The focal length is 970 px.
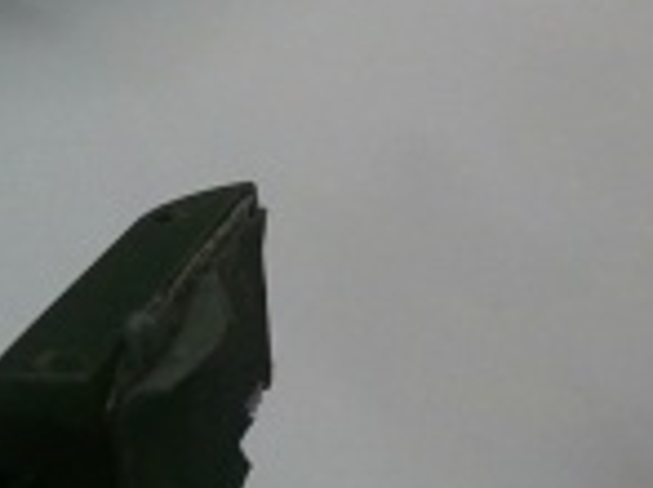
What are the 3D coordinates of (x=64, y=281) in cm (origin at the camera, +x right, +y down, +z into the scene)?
(-5.1, 0.7, 20.7)

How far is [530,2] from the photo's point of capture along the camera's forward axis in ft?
0.65

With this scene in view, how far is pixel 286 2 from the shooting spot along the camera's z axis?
221mm

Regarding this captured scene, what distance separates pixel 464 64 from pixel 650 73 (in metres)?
0.04

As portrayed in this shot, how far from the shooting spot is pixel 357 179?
194 mm

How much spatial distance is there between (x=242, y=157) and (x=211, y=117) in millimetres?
14

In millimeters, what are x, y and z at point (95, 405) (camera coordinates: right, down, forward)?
(-15, 11, 70)

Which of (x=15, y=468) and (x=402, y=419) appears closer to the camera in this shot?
(x=15, y=468)

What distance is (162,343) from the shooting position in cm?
8.0

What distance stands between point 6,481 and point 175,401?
0.01 m

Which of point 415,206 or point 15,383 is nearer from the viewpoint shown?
point 15,383

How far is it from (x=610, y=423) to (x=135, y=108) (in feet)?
0.41

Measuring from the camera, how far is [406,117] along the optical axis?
0.20m

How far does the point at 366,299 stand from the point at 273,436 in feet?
0.10

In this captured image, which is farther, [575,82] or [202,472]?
[575,82]

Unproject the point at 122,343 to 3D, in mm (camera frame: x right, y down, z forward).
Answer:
(-14, 7, 75)

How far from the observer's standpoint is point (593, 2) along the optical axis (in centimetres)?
19.4

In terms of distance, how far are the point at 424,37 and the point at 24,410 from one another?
14.9cm

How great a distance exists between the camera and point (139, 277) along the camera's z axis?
8.4cm

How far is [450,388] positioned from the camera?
0.557ft

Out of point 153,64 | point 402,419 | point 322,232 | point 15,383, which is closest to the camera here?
point 15,383

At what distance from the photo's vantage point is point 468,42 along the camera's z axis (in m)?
0.20

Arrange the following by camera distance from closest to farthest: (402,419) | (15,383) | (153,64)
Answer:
(15,383)
(402,419)
(153,64)
